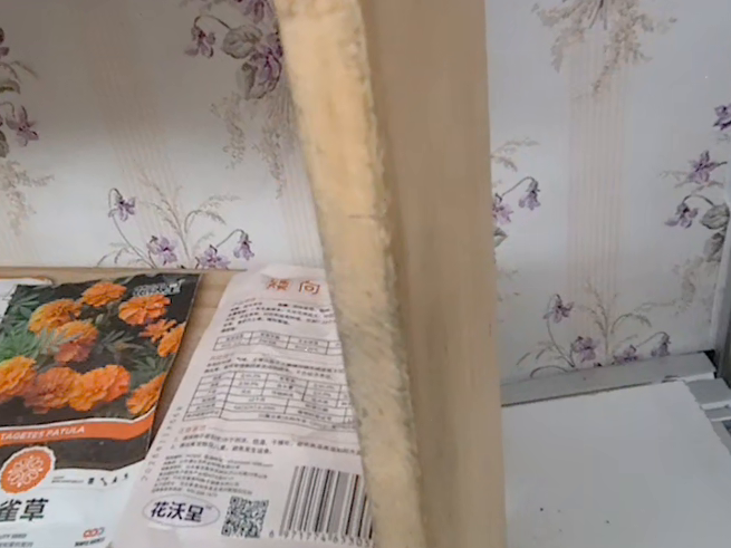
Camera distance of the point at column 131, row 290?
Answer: 40.2 cm
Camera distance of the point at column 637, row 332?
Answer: 65.4 cm
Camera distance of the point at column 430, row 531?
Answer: 19.2 cm
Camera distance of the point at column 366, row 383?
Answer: 16.2 cm
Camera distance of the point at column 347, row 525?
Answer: 26.6 cm
